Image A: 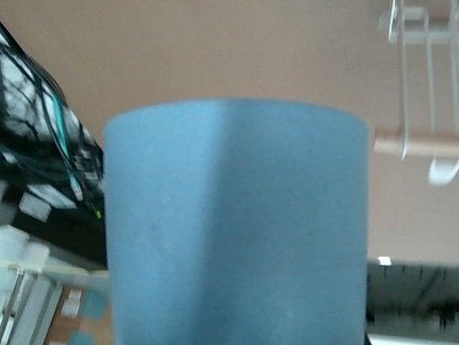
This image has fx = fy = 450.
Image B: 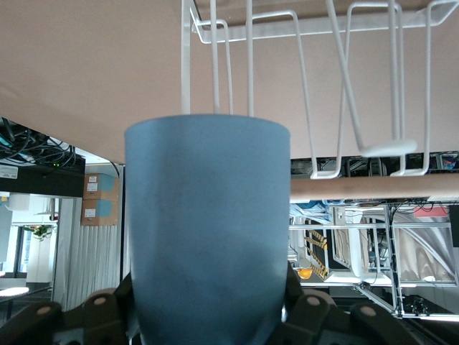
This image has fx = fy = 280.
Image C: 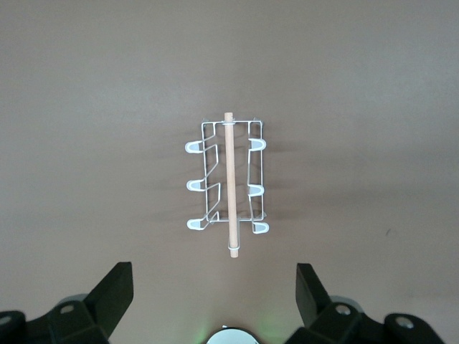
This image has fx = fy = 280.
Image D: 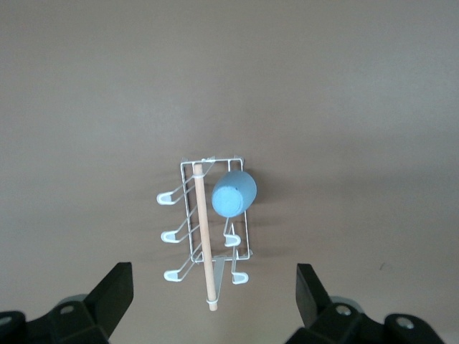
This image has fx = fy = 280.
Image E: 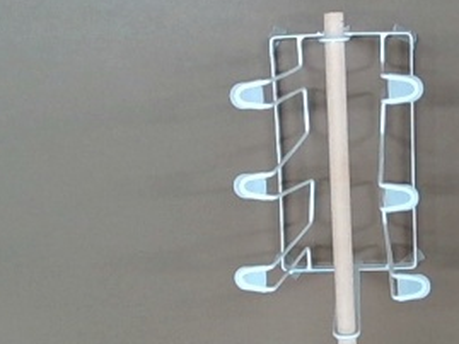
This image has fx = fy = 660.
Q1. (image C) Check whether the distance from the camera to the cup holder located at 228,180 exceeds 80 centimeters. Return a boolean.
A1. false

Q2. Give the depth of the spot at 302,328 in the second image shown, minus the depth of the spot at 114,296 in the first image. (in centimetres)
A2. -2.6

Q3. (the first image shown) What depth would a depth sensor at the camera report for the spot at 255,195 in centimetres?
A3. 9.6

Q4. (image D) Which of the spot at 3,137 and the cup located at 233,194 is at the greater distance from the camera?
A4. spot at 3,137

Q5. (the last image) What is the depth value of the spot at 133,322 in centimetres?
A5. 70.8

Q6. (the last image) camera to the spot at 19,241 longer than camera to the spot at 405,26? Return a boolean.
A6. true

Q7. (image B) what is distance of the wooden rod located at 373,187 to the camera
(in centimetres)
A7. 17.0

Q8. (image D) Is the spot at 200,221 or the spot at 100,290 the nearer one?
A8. spot at 100,290

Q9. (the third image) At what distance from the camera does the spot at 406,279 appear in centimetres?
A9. 67.4

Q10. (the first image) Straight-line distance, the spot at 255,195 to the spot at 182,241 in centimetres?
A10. 1.9

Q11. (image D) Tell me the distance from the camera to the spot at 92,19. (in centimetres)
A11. 56.9

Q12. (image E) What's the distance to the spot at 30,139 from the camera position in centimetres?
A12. 69.0

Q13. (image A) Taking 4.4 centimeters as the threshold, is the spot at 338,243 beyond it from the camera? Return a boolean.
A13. true

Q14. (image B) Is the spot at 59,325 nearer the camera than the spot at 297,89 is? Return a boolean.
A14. true

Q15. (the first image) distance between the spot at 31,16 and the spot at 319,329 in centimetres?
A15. 49.3

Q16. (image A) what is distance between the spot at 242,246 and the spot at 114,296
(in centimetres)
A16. 4.0

